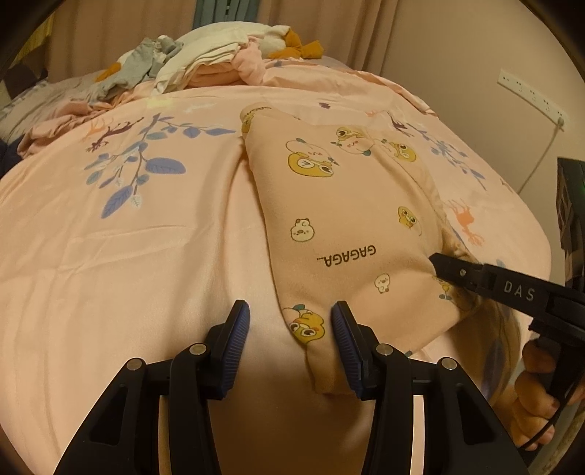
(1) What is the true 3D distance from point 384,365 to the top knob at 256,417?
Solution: I don't see the top knob anywhere in the frame.
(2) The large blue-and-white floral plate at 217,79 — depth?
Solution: I can't see the large blue-and-white floral plate here.
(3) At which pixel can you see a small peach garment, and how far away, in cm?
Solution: 350,219, 13.3 cm
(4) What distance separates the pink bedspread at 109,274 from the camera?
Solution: Roughly 10.8 cm.
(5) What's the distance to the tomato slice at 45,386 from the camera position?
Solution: I don't see a tomato slice.
